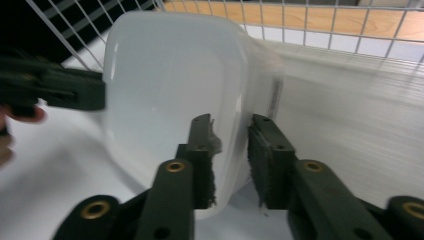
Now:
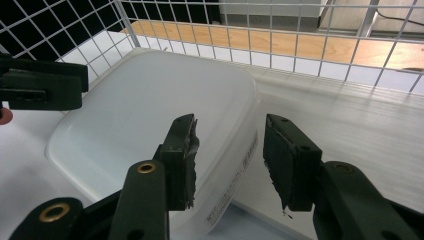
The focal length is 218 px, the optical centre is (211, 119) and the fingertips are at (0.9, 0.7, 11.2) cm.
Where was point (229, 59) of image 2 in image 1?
[261, 37]
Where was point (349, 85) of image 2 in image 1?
[390, 61]
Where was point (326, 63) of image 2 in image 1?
[365, 39]
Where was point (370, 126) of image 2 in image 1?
[410, 104]
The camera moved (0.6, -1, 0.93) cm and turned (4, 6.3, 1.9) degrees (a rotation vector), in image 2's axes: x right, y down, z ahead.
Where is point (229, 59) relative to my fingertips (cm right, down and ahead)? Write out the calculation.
Match in image 1: (261, 37)
Lens distortion: small
With the camera's turn undone = (261, 37) rotated by (-4, -6.3, -1.9) degrees = (233, 54)
Parallax in y = 54 - 59 = -5 px, too small to triangulate
Depth ≈ 30.2 cm
Right of the camera = (x - centre x) * depth / focal length = (229 - 211) * 30.2 / 218 = 2.5 cm
Down from the camera = (y - centre y) * depth / focal length = (59 - 119) * 30.2 / 218 = -8.3 cm
Offset = (right, down, depth) - fingertips = (2.5, -8.3, 30.2) - (0.9, 0.7, 11.2) = (1.6, -9.0, 19.0) cm
Would closing now pinch that exact spot? no
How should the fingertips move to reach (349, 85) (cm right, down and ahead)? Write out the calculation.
Match in image 1: (390, 61)
Lens distortion: small
With the camera's turn undone = (390, 61) rotated by (-4, -6.3, -1.9) degrees = (349, 76)
Parallax in y = 76 - 85 = -9 px, too small to triangulate
Depth ≈ 20.7 cm
Right of the camera = (x - centre x) * depth / focal length = (349 - 211) * 20.7 / 218 = 13.1 cm
Down from the camera = (y - centre y) * depth / focal length = (85 - 119) * 20.7 / 218 = -3.2 cm
Offset = (right, down, depth) - fingertips = (13.1, -3.2, 20.7) - (0.9, 0.7, 11.2) = (12.2, -3.9, 9.5) cm
Would closing now pinch that exact spot? no
